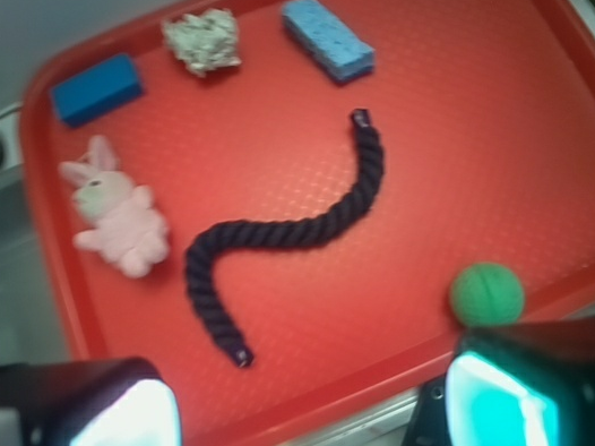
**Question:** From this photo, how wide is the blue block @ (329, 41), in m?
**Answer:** 0.028 meters

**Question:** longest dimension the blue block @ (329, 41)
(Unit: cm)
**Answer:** 7.0 centimeters

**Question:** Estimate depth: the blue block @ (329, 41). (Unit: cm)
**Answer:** 23.9 centimeters

